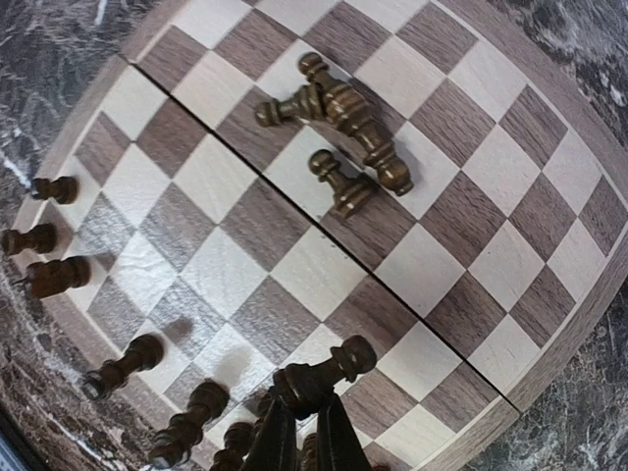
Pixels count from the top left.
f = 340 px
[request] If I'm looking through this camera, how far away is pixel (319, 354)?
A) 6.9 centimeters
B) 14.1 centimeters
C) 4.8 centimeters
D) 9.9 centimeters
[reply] B)
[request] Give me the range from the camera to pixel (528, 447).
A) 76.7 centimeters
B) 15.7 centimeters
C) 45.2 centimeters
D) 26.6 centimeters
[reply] B)
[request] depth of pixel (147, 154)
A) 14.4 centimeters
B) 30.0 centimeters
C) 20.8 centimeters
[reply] A)
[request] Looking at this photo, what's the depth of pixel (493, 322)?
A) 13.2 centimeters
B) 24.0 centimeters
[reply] A)
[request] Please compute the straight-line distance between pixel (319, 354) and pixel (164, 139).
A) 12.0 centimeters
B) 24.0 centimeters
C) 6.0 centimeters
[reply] A)
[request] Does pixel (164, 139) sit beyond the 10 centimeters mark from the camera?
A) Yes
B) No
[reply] A)
